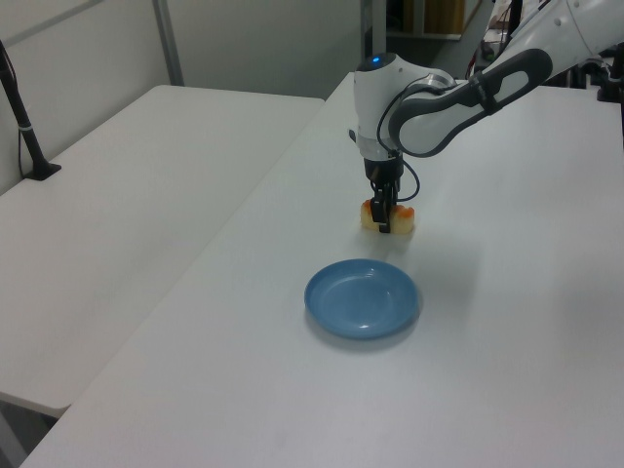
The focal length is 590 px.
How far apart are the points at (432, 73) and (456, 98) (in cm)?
12.4
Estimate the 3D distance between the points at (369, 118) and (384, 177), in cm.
13.0
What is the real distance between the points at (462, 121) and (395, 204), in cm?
34.2
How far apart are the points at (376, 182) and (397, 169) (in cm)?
4.7
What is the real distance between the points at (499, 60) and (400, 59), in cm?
18.4
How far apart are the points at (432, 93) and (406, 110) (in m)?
0.060
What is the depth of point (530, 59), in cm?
85.6
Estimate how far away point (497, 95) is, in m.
0.887
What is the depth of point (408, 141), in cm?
94.8
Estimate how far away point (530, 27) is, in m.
0.869
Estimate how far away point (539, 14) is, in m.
0.869
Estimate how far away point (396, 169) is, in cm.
111.5
